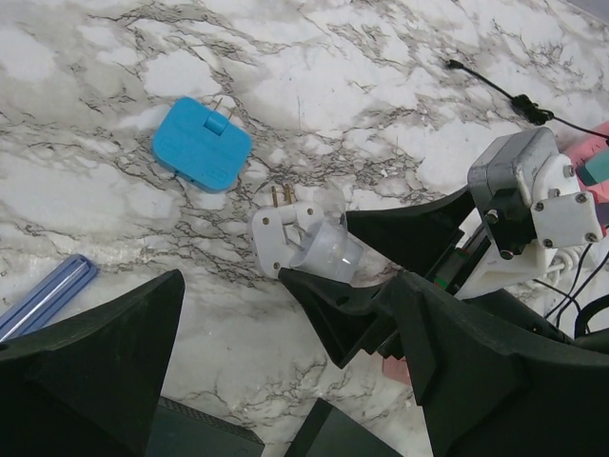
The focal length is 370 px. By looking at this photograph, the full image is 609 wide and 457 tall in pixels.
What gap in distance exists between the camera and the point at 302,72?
0.342 meters

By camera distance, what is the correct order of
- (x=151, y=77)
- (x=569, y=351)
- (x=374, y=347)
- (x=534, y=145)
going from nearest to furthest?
(x=569, y=351)
(x=534, y=145)
(x=374, y=347)
(x=151, y=77)

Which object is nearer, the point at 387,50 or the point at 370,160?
the point at 370,160

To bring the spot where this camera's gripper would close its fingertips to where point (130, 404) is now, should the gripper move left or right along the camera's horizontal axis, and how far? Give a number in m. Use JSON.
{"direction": "left", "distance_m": 0.044}

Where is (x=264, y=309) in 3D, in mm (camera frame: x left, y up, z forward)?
(35, -62, 302)

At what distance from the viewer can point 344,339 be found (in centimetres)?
24.3

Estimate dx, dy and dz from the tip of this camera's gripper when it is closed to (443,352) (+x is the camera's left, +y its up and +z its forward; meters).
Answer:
(-0.044, -0.014, -0.047)

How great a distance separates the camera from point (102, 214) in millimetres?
259

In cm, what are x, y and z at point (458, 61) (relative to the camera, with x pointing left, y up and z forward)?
(-17.5, 19.9, 43.0)

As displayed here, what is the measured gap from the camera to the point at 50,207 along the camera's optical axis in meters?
0.246

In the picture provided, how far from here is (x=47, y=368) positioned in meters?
0.072

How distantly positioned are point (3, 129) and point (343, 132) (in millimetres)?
261

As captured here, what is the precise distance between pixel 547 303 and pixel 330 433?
0.336m

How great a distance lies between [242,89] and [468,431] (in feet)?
0.977

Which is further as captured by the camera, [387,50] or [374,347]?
[387,50]

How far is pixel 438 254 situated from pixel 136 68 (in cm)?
26.3

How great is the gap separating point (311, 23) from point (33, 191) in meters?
0.275

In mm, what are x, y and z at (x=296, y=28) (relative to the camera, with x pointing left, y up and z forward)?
(11, 191, 345)

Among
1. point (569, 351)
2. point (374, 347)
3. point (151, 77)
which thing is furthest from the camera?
point (151, 77)

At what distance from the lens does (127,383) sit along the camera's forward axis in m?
0.103

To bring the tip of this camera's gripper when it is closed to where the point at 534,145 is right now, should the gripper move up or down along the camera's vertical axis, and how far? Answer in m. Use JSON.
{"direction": "up", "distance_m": 0.055}

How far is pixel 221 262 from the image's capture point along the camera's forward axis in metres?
0.291

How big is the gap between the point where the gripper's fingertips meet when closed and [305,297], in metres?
0.115

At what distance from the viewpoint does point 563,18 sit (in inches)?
21.68

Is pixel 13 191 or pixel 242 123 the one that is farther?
pixel 242 123

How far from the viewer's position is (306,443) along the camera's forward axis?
0.936 ft

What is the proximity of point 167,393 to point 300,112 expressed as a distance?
0.828 feet
